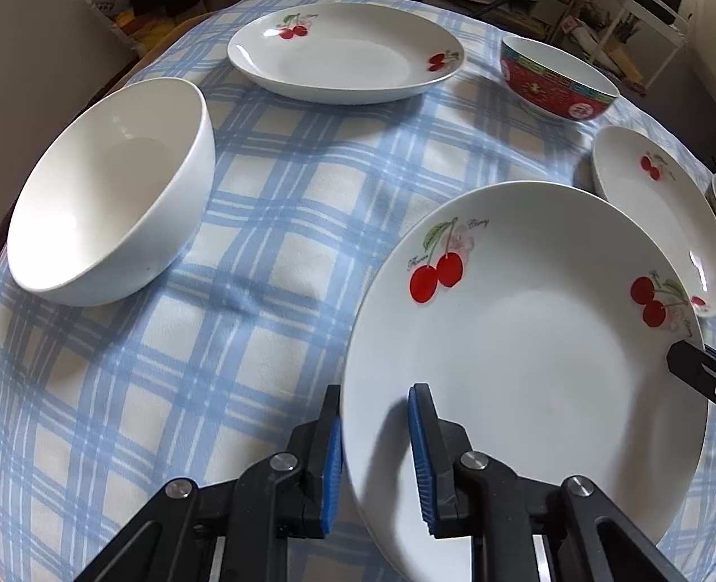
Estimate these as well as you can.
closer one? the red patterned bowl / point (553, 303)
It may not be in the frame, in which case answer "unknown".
point (553, 303)

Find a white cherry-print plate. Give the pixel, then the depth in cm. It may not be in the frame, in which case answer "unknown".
(525, 362), 13.8 centimeters

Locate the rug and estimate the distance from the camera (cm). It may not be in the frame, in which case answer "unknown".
unknown

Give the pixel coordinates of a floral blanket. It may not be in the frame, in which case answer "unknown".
unknown

